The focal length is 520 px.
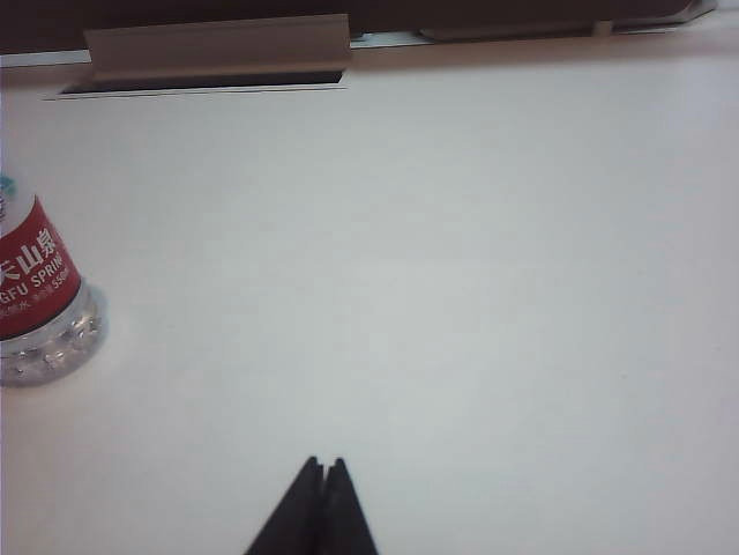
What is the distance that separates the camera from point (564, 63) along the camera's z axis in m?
0.612

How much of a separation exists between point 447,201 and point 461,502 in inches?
9.19

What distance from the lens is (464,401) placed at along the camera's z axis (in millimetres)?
248

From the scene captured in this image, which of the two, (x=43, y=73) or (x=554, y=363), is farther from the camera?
(x=43, y=73)

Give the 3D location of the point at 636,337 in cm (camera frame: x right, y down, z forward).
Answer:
(13.4, 3.1, 27.1)

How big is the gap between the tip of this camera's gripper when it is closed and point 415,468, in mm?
137

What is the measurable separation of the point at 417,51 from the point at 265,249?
1.480 ft

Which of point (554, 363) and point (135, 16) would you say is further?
point (135, 16)

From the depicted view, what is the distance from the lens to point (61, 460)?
241 millimetres

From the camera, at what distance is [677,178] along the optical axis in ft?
1.280

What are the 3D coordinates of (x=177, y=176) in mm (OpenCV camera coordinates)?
(-175, -88, 464)

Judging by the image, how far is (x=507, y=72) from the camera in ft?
1.978

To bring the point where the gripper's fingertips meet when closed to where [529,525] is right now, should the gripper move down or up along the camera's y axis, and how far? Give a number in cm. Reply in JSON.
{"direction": "down", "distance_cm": 5.8}

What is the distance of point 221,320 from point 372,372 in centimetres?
10.0

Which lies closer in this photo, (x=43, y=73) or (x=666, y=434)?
(x=666, y=434)

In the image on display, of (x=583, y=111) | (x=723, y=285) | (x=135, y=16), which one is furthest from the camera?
(x=135, y=16)

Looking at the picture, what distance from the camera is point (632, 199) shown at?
1.221ft

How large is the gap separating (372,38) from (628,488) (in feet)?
2.269

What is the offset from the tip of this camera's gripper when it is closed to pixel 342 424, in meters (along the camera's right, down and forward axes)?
(-0.007, 0.032, 0.147)

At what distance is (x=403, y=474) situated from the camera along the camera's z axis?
22.1 centimetres

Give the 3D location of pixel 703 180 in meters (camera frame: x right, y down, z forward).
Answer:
(0.239, -0.069, 0.384)

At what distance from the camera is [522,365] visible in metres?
0.262

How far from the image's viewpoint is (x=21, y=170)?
502 mm

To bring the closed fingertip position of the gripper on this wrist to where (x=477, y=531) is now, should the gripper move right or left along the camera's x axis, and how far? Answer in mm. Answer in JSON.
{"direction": "right", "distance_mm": 47}

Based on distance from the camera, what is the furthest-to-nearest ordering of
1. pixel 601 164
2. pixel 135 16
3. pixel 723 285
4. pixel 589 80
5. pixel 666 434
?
pixel 135 16, pixel 589 80, pixel 601 164, pixel 723 285, pixel 666 434

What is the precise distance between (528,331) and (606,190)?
0.540 ft

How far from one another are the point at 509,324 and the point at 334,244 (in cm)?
13.4
